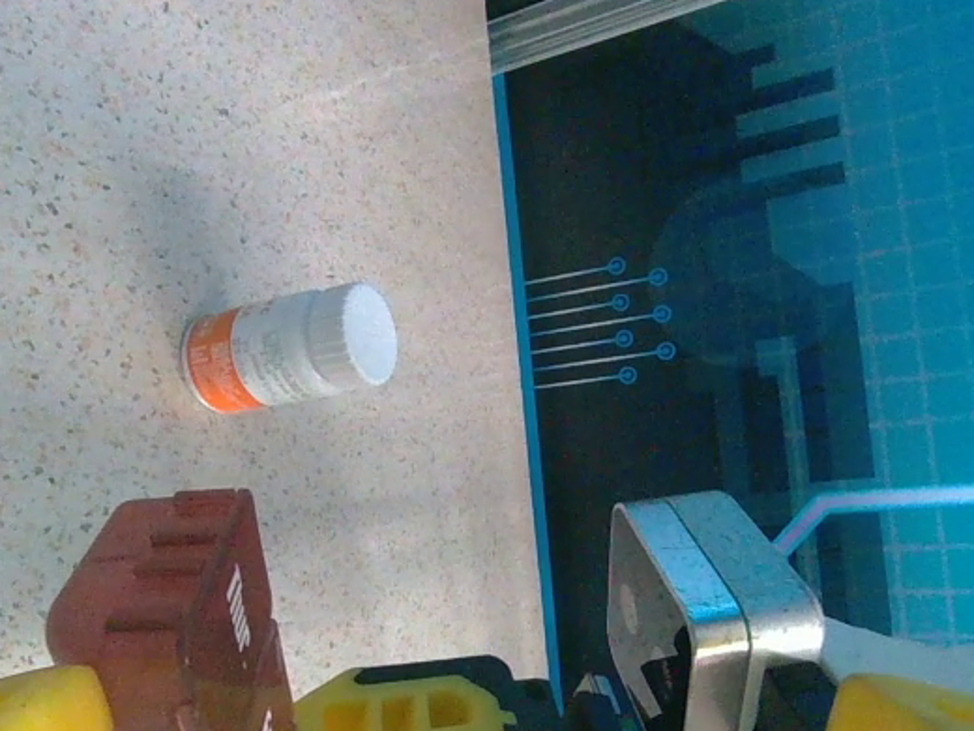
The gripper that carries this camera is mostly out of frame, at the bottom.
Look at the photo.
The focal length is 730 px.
Operator: Is the ribbed white cap at 349,323 located on the left relative to the gripper in this image? Answer yes or no.
Robot: Yes
Operator: Which direction, left or right, aligns the end effector with the small white bottle at 308,345?
Robot: Pretty sure it's left.
Operator: In gripper-forward terms, how far away is the small white bottle at 308,345 from the tips?
Robot: About 19.6 cm.
Operator: What's the z-distance of the ribbed white cap at 349,323 from the camera?
Robot: Its depth is about 27.6 cm.
